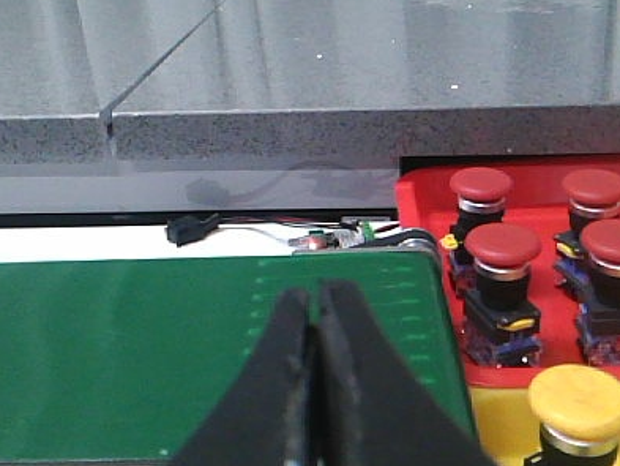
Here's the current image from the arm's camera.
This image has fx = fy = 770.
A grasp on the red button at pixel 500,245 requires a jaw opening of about 0.04 metres.
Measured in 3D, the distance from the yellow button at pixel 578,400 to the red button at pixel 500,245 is 0.12 metres.
